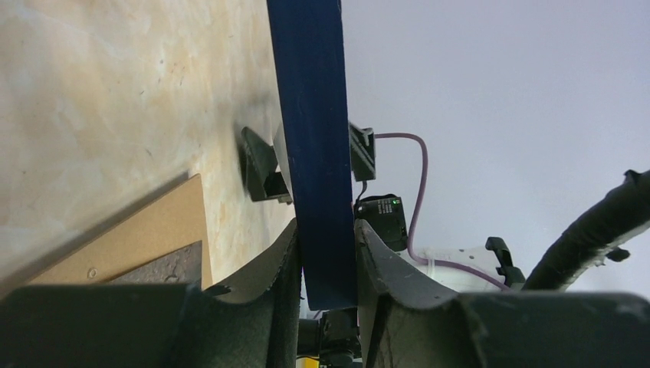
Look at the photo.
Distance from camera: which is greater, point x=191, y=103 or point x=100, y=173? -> point x=191, y=103
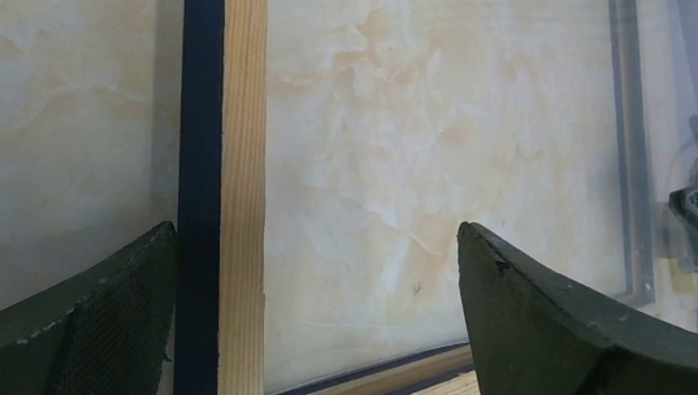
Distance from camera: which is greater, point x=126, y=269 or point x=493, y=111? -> point x=493, y=111
